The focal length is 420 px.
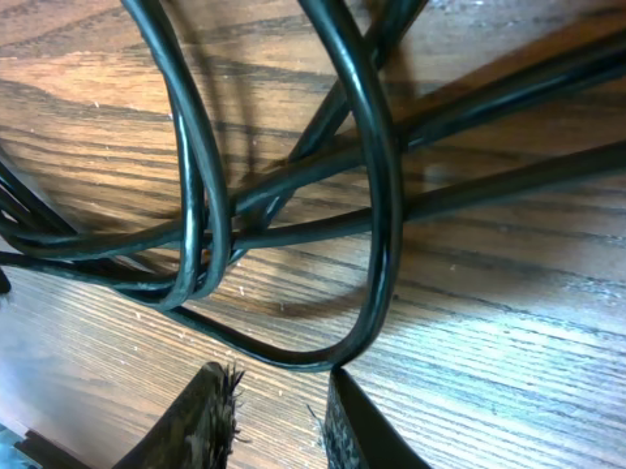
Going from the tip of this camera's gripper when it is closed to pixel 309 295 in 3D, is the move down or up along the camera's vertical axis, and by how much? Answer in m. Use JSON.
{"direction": "up", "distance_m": 0.019}

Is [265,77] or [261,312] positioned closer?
[265,77]

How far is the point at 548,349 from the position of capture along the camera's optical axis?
0.085 m

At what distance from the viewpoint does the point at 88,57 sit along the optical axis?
9.4 cm

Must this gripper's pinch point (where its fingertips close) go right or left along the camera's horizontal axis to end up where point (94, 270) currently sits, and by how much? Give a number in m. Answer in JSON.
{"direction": "left", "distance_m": 0.062}

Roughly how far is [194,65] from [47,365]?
0.838 ft

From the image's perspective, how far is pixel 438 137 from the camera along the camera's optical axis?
0.069 meters

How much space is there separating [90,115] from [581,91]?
10.4 centimetres

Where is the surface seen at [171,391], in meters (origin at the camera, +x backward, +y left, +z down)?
(-0.186, 0.064, 0.071)

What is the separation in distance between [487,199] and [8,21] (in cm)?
11.7

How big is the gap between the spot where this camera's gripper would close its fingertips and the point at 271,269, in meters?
0.029

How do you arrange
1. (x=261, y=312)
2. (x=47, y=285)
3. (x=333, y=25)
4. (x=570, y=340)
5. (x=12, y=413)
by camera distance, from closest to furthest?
(x=333, y=25), (x=570, y=340), (x=261, y=312), (x=47, y=285), (x=12, y=413)

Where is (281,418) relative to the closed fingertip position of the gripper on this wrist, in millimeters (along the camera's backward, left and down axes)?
(-58, 5, 33)

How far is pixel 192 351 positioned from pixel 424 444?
0.084 meters

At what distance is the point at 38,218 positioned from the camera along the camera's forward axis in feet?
0.436

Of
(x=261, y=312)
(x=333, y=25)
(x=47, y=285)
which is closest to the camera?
(x=333, y=25)

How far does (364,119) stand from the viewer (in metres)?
0.065

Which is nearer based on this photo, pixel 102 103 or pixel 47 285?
pixel 102 103

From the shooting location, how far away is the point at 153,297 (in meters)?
0.122

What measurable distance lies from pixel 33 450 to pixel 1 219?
420mm

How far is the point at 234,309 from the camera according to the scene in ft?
0.414

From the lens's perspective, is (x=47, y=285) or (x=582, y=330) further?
(x=47, y=285)

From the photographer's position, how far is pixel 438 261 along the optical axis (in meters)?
0.085

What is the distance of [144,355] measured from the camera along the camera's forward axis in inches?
6.96

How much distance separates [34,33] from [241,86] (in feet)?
0.193

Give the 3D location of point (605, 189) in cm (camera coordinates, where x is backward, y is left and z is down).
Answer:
(-6.5, -4.3, -0.7)

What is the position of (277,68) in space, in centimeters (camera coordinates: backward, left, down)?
(-7.6, 0.7, -3.0)
